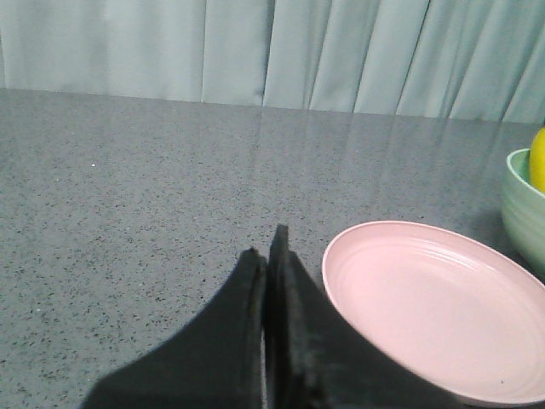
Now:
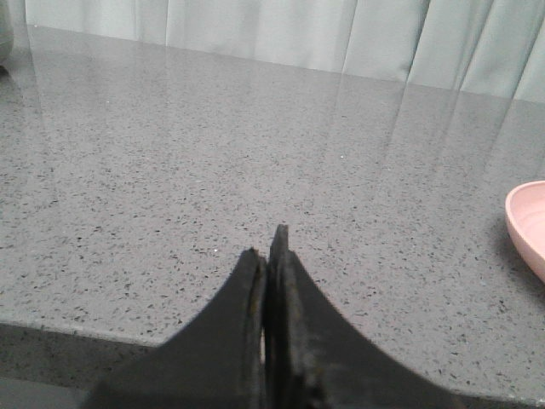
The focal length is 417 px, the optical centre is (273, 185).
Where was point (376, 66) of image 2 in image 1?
[233, 93]
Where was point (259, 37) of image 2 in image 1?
[111, 73]
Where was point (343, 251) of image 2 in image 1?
hidden
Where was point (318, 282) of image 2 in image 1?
hidden
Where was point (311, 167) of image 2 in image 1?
[165, 237]
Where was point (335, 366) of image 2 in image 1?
on the gripper
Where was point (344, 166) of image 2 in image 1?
[198, 229]
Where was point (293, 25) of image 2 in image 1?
[145, 60]
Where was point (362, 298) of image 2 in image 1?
hidden
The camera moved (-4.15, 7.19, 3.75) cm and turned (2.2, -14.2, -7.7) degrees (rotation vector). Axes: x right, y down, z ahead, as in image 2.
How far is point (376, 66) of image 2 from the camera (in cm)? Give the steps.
Match in image 1: (233, 93)
Lens distortion: small
Without the rotation = (233, 93) rotated by (-2.2, 14.2, 7.7) degrees = (348, 111)
Disparity in y = 111 - 66 = 45 px
Pixels from centre = 111 - 185 = -74 px
Depth = (focal length * move down - pixels from centre * move ahead) / disparity = (417 * 7.19 - (-74) * 3.75) / 45 = (2998.23 - (-277.5)) / 45 = 3275.73 / 45 = 72.8 cm
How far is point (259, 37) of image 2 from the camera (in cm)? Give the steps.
Match in image 1: (111, 73)
Lens distortion: small
Without the rotation = (111, 73) rotated by (-2.2, 14.2, 7.7) degrees = (236, 83)
Disparity in y = 83 - 37 = 46 px
Pixels from centre = 83 - 185 = -102 px
Depth = (focal length * move down - pixels from centre * move ahead) / disparity = (417 * 7.19 - (-102) * 3.75) / 46 = (2998.23 - (-382.5)) / 46 = 3380.73 / 46 = 73.5 cm
